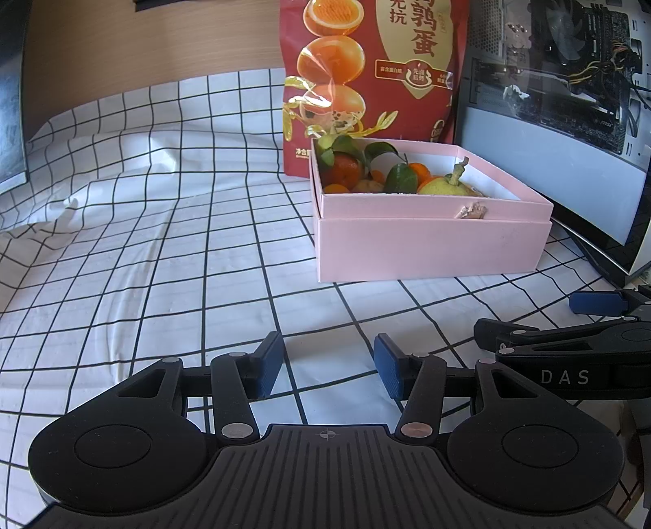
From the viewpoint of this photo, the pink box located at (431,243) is 8.1 in away.
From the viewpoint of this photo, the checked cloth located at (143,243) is 10.5 in away.
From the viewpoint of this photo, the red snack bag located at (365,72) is 12.8 in away.
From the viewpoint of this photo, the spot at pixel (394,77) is 12.9 in away.
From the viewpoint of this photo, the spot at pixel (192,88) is 14.4 in away.
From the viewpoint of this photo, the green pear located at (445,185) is 8.7 in away.
